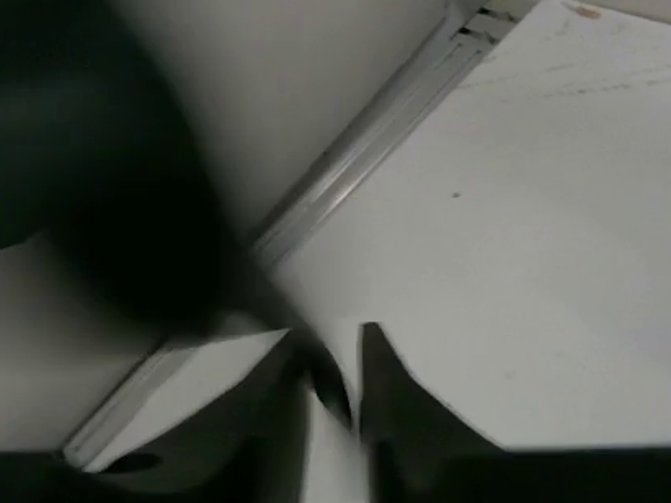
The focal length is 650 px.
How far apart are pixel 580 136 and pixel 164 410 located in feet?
1.402

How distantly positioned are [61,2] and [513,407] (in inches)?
14.49

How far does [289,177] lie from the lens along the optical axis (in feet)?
2.382

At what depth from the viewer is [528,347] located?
426 millimetres

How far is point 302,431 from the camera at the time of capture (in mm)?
122

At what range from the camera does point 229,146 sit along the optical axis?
66.6 cm

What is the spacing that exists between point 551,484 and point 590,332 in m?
0.407

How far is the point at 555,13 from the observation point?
0.582 m

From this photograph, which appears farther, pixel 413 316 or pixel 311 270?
pixel 311 270

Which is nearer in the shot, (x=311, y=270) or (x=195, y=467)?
(x=195, y=467)

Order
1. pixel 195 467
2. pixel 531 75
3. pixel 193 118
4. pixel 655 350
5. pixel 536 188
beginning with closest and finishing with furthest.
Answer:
pixel 195 467
pixel 655 350
pixel 536 188
pixel 531 75
pixel 193 118

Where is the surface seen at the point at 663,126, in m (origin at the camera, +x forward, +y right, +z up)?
(0.458, 0.238, 0.091)

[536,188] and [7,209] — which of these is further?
[536,188]

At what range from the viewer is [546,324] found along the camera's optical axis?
0.428 meters

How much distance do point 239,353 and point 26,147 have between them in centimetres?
47.5

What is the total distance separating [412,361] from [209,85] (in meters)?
0.335

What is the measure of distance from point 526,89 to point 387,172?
0.142 metres

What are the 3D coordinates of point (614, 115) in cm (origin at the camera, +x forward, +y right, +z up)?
(48.7, 21.5, 10.5)

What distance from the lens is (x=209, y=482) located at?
0.062 m

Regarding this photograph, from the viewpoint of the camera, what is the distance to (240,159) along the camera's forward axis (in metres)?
0.681

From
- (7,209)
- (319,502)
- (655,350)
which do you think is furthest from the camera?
(319,502)

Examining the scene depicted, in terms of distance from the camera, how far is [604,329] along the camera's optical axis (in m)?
0.404

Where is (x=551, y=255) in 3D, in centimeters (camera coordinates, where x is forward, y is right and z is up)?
(45.3, 15.3, -0.3)
